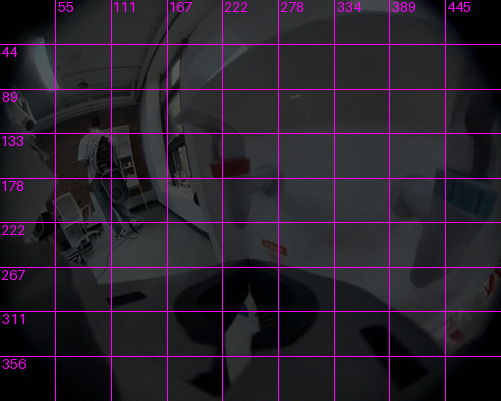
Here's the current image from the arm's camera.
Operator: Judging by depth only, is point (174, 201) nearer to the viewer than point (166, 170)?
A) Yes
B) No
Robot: A
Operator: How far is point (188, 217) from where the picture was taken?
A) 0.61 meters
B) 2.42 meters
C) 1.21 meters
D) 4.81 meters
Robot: C
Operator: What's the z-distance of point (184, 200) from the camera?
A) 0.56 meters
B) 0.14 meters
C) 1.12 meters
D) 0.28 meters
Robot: C
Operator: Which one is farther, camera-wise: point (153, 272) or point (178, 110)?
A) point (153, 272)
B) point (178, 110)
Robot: B
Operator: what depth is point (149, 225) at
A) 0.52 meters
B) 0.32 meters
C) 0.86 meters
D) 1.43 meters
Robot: D
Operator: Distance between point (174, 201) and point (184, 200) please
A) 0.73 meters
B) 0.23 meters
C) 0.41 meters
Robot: C
